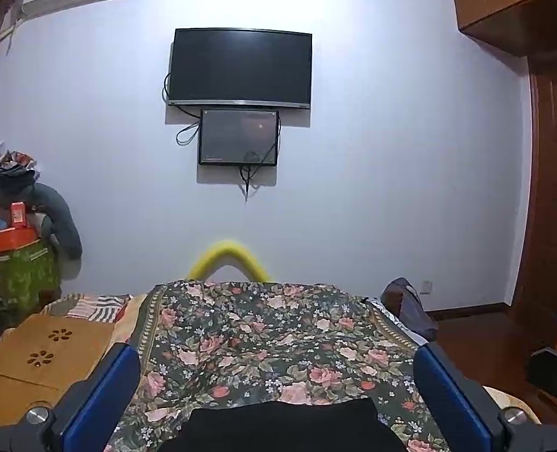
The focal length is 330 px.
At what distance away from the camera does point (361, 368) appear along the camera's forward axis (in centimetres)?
59.8

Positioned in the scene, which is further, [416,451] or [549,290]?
[549,290]

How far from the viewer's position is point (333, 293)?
1032 mm

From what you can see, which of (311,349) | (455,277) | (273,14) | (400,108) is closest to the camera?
(311,349)

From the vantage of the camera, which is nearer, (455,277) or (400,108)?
(400,108)

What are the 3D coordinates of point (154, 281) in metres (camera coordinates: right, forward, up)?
(-0.688, 1.716, -0.301)

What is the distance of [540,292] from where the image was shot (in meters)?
1.782

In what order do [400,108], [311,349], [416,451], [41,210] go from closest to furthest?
[416,451], [311,349], [41,210], [400,108]

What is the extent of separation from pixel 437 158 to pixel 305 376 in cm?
177.3

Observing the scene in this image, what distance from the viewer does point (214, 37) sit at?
4.897 feet

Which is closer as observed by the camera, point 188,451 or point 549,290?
point 188,451

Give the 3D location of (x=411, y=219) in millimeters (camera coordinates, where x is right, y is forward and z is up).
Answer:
(811, 1907, 48)

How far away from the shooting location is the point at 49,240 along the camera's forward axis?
4.767 feet

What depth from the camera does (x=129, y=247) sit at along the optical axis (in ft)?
5.471

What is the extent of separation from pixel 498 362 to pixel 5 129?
3249 mm

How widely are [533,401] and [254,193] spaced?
1.821 meters

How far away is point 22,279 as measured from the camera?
1.176 metres

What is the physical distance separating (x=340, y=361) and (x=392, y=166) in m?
1.465

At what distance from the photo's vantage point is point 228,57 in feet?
4.996

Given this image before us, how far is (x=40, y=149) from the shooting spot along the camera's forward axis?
1.495 meters

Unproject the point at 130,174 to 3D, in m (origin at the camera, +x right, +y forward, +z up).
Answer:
(-0.783, 1.613, 0.286)

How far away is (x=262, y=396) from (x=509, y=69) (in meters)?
2.702

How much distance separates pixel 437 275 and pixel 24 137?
2.745 metres
